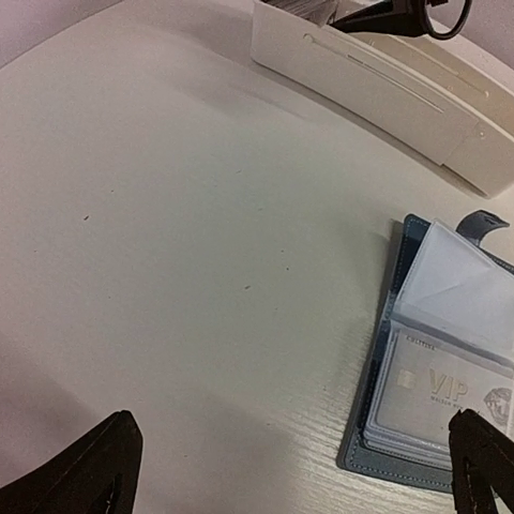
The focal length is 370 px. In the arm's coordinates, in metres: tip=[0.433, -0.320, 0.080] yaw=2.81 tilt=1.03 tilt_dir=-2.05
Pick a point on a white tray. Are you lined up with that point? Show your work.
White tray: pixel (406, 85)
Spot straight below the gripper: (255, 447)
Error right in the image ≈ 0.088 m
Error up in the image ≈ 0.231 m
Image right, in the arm's axes = (cos(yaw), sin(yaw)) = (cos(2.81), sin(2.81)) = (-0.946, 0.326)
Image up, in the arm's axes = (-sin(yaw), cos(yaw)) = (-0.326, -0.946)
Move = error right * image right + error up * image up = 0.088 * (-0.946, 0.326) + 0.231 * (-0.326, -0.946) = (-0.159, -0.190) m
Goal = tip + move = (0.433, -0.320) + (-0.159, -0.190) = (0.274, -0.510) m
Distance to move = sqrt((-0.159)^2 + (-0.190)^2) = 0.248 m
Lined up (within 0.02 m)? 0.248 >= 0.02, so no
